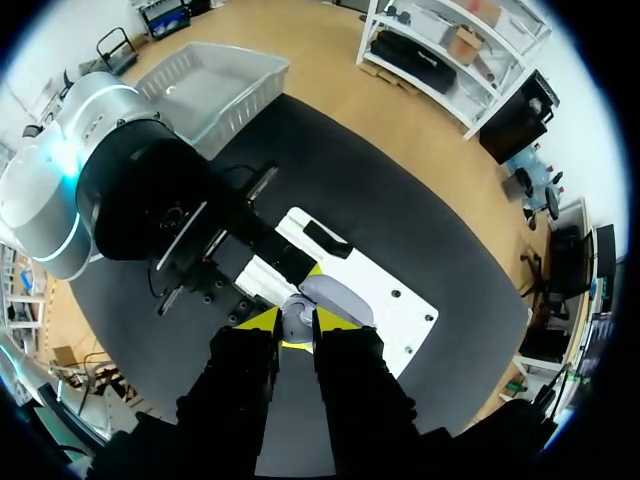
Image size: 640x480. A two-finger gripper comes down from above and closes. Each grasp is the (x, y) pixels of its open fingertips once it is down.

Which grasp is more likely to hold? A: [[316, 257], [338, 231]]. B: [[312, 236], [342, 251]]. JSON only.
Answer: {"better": "A", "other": "too_narrow"}

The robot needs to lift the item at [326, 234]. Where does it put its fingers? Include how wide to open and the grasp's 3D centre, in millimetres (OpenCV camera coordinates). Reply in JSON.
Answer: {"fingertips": [[316, 254], [334, 229]], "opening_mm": 42, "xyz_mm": [26, 12, 291]}

